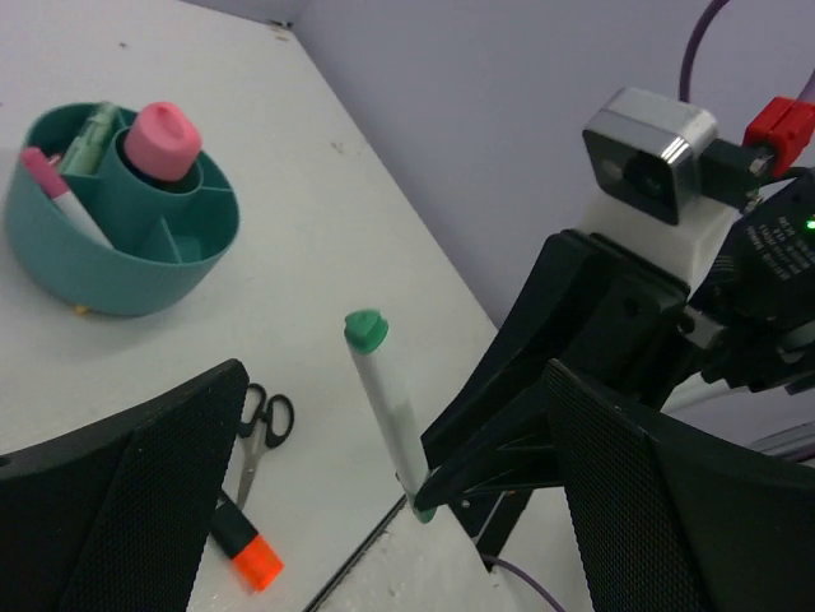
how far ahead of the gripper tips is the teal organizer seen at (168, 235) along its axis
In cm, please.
~20 cm
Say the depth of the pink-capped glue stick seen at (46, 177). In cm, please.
~30 cm
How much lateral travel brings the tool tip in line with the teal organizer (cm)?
Left: 17 cm
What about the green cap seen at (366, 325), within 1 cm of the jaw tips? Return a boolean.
False
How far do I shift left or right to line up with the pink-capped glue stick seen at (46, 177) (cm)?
Left: 22 cm
